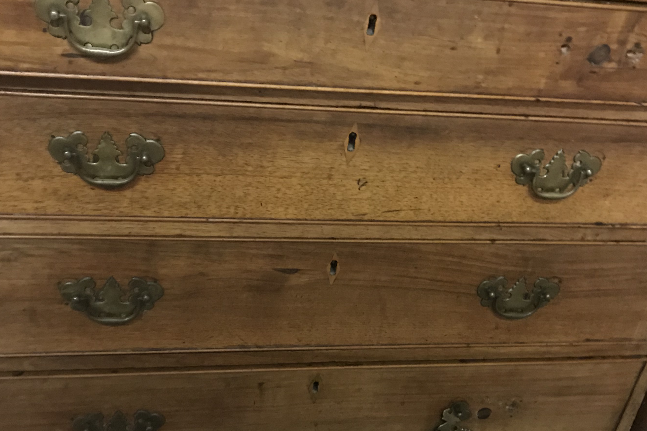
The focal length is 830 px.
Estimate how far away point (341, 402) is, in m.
0.933
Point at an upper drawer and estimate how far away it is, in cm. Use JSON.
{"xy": [299, 34], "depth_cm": 71.3}
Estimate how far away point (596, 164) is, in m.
0.822
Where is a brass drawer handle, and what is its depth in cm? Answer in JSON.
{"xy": [99, 21], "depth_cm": 68.0}
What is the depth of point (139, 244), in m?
0.788
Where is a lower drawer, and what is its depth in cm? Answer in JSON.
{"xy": [260, 418], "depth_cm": 92.3}
